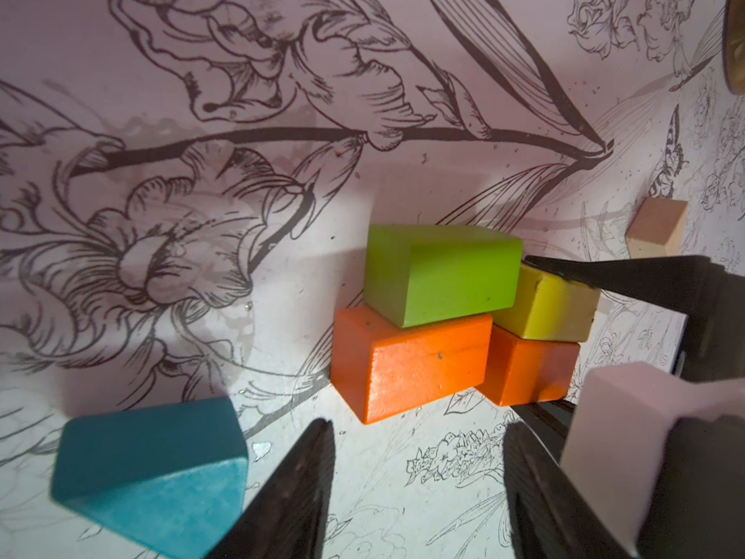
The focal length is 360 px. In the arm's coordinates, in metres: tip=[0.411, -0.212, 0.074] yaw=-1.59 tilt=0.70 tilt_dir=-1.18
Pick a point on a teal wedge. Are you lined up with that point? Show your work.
Teal wedge: pixel (151, 473)
Going straight down, the gripper lands at: (352, 371)
Error right in the image ≈ -0.057 m
Error up in the image ≈ -0.002 m
Image right, in the arm's axes = (cos(yaw), sin(yaw)) = (cos(-1.59), sin(-1.59)) = (-0.019, -1.000)
Image up, in the arm's axes = (-sin(yaw), cos(yaw)) = (1.000, -0.019)
Move = error right × image right + error up × image up = -0.057 × (-0.019, -1.000) + (-0.002) × (1.000, -0.019) = (-0.001, 0.057) m
Goal = tip + move = (0.411, -0.212) + (-0.001, 0.057) = (0.410, -0.155) m
Distance to move = √((-0.001)² + 0.057²) = 0.057 m
Lined up (within 0.02 m)? 0.057 ≥ 0.02, so no
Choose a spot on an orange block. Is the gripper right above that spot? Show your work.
Orange block: pixel (414, 362)
Going straight down, the gripper lands at: (352, 371)
Error right in the image ≈ 0.021 m
Error up in the image ≈ -0.001 m
Image right, in the arm's axes = (cos(yaw), sin(yaw)) = (cos(-1.59), sin(-1.59)) = (-0.019, -1.000)
Image up, in the arm's axes = (-sin(yaw), cos(yaw)) = (1.000, -0.019)
Move = error right × image right + error up × image up = 0.021 × (-0.019, -1.000) + (-0.001) × (1.000, -0.019) = (-0.001, -0.021) m
Goal = tip + move = (0.411, -0.212) + (-0.001, -0.021) = (0.410, -0.233) m
Distance to move = √((-0.001)² + (-0.021)²) = 0.021 m
Lined up (within 0.02 m)? 0.021 ≥ 0.02, so no
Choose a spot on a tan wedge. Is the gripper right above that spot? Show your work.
Tan wedge: pixel (656, 227)
Going straight down, the gripper lands at: (352, 371)
Error right in the image ≈ 0.254 m
Error up in the image ≈ 0.018 m
Image right, in the arm's axes = (cos(yaw), sin(yaw)) = (cos(-1.59), sin(-1.59)) = (-0.019, -1.000)
Image up, in the arm's axes = (-sin(yaw), cos(yaw)) = (1.000, -0.019)
Move = error right × image right + error up × image up = 0.254 × (-0.019, -1.000) + 0.018 × (1.000, -0.019) = (0.013, -0.254) m
Goal = tip + move = (0.411, -0.212) + (0.013, -0.254) = (0.424, -0.466) m
Distance to move = √(0.013² + (-0.254)²) = 0.254 m
Lined up (within 0.02 m)? 0.254 ≥ 0.02, so no
